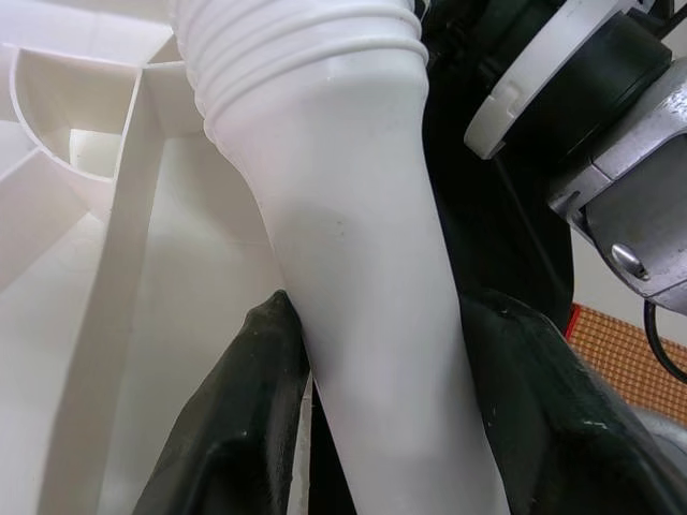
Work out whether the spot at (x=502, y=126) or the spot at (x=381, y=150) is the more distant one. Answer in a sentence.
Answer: In terms of distance to the camera, between the spot at (x=502, y=126) and the spot at (x=381, y=150) the larger belongs to the spot at (x=502, y=126).
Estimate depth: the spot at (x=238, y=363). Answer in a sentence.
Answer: By my estimate, the spot at (x=238, y=363) is 7.0 cm from the camera.
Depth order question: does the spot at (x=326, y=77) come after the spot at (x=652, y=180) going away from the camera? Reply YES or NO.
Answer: NO
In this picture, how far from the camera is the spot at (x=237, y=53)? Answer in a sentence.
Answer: Along the camera's viewing axis, the spot at (x=237, y=53) is 7.2 cm out.
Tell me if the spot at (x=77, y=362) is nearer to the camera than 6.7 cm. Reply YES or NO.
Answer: NO
